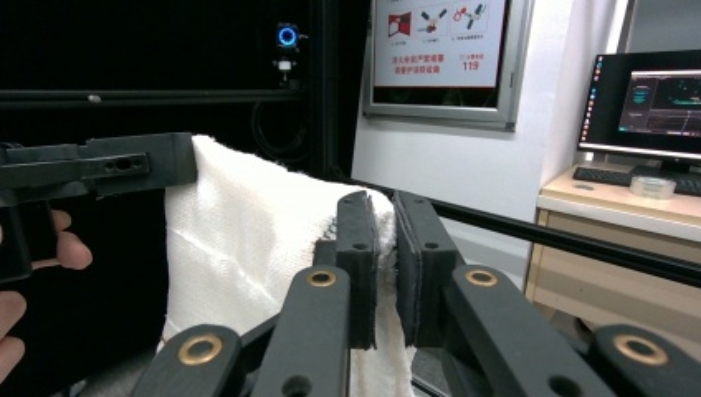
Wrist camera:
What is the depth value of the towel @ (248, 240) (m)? 0.16 m.
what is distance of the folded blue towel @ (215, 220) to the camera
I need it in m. The camera can't see the folded blue towel from here.
